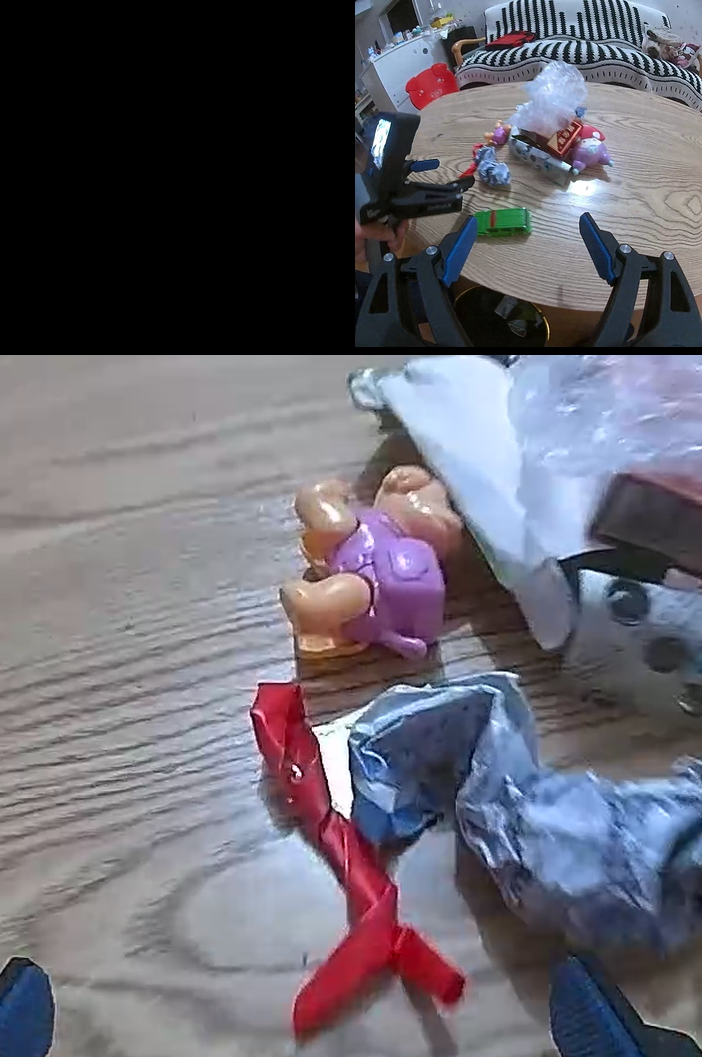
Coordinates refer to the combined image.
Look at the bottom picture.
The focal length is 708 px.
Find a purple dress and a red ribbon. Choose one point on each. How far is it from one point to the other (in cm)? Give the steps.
Purple dress: pixel (372, 567), depth ≈ 16.5 cm
Red ribbon: pixel (350, 857), depth ≈ 14.8 cm
Gap across the image ≈ 6.8 cm
Depth gap = 16.5 - 14.8 = 1.7 cm
Distance = sqrt(gap across the image^2 + depth gap^2) = sqrt(6.8^2 + 1.7^2) = 7.0 cm
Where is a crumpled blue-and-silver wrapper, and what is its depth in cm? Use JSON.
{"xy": [567, 820], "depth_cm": 12.1}
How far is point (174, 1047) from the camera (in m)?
0.131
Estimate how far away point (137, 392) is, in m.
0.271
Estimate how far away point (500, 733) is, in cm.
13.3
